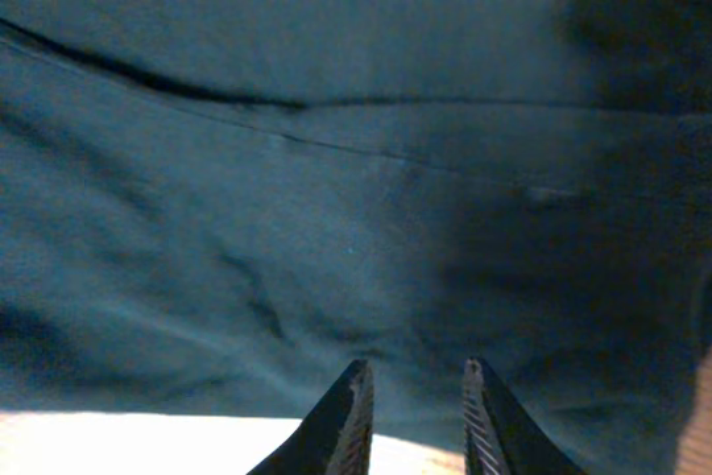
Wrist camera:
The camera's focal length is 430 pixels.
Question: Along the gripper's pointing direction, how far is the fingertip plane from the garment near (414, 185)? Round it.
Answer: about 7 centimetres

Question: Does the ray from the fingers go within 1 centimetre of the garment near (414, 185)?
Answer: nope

